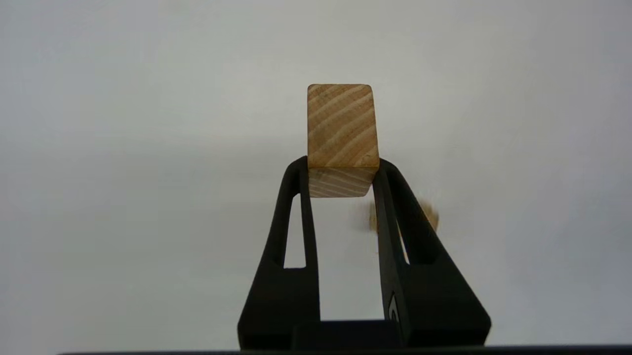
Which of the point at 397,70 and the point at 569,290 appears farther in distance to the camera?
the point at 569,290

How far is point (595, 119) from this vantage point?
0.387m

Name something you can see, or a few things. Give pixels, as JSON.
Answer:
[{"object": "small light-wood block", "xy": [341, 125]}]

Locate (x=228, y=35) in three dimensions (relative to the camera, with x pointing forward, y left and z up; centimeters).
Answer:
(30.9, 9.0, 14.3)

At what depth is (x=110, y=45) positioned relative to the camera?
0.295 meters

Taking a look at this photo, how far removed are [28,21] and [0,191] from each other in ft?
0.522

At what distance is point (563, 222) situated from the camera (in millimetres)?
403

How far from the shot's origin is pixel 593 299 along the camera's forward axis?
1.418 feet

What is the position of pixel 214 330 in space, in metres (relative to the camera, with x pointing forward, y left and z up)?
(0.354, 0.119, -0.166)

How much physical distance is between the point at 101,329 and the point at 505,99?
51.2cm

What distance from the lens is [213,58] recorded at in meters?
0.310

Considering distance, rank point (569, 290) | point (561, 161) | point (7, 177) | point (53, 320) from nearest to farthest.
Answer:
point (7, 177) → point (53, 320) → point (561, 161) → point (569, 290)

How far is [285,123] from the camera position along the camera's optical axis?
33.0 cm

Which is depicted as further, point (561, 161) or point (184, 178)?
point (561, 161)

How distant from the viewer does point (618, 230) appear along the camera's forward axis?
16.49 inches

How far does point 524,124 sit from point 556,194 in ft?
0.336

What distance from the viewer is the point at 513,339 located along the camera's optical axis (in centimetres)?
42.0

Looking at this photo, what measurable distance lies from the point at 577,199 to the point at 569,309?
15.4cm
